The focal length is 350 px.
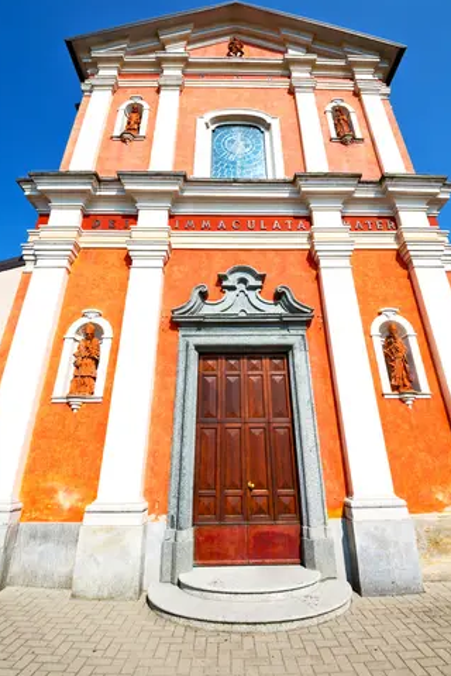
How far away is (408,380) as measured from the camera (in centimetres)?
574

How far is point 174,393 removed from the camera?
573 centimetres

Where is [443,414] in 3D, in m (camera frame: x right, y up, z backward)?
(3.60, -1.25, -5.57)

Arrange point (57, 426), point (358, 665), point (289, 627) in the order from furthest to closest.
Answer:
point (57, 426), point (289, 627), point (358, 665)

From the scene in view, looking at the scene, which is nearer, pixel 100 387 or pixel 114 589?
pixel 114 589

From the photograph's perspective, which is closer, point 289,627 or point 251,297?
point 289,627

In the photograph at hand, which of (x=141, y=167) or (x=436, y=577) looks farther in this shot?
(x=141, y=167)

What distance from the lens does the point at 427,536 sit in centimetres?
492

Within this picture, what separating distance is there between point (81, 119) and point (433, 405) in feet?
32.1

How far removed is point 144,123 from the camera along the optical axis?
27.4 feet

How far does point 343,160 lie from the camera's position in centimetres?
781

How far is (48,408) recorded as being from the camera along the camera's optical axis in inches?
225

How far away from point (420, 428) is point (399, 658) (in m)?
3.19

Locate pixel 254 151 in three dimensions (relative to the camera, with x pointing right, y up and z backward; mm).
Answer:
(717, 4532, -8418)

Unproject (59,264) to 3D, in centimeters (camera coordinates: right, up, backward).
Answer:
(-303, 135, -648)

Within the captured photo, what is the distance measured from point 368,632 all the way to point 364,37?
1286 cm

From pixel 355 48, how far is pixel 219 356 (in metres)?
9.83

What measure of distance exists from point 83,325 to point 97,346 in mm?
537

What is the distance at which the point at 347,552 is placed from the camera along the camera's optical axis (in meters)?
4.87

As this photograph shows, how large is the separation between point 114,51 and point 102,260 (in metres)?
6.81

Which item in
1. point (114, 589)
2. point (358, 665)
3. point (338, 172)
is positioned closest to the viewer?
point (358, 665)

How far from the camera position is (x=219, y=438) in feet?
18.2

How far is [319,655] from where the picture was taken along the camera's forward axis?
3216mm
